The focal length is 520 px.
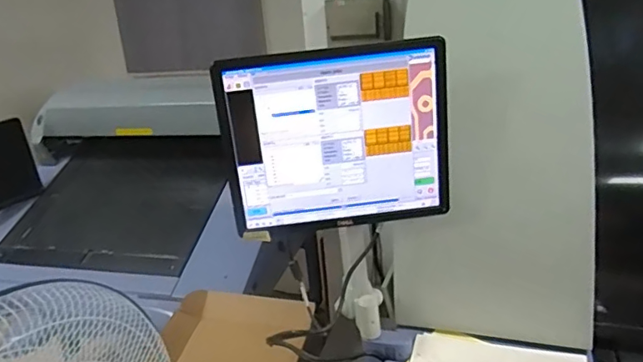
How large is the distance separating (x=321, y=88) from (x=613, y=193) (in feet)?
3.153

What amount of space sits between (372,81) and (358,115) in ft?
0.193

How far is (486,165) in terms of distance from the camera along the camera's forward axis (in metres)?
0.969

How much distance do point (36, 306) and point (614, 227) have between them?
1.349 meters

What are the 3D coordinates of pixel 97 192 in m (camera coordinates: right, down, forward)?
(-0.823, 0.041, 1.908)

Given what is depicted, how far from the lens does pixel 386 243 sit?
3.261 ft

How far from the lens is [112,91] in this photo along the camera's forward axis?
2.060 meters

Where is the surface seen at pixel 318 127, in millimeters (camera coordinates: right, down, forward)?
(-5, -87, 844)

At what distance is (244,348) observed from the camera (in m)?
1.388

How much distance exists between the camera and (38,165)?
81.56 inches

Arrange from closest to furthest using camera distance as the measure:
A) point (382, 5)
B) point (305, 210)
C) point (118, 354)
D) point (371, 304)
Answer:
point (118, 354), point (305, 210), point (371, 304), point (382, 5)

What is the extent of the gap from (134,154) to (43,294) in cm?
138.4

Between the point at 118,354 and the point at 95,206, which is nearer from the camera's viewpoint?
the point at 118,354

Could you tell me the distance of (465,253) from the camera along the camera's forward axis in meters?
0.998

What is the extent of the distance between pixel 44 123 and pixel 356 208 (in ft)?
5.344

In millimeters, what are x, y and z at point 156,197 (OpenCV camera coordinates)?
(-593, 58, 1858)

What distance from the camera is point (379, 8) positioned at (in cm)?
167.1

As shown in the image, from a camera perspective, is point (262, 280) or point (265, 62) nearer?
point (265, 62)

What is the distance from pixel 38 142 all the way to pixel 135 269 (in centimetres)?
81.7

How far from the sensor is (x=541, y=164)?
3.073 feet

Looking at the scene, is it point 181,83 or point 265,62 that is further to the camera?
point 181,83

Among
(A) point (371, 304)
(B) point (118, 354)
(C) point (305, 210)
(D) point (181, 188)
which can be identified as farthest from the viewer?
(D) point (181, 188)

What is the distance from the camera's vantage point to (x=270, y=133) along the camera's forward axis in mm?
837
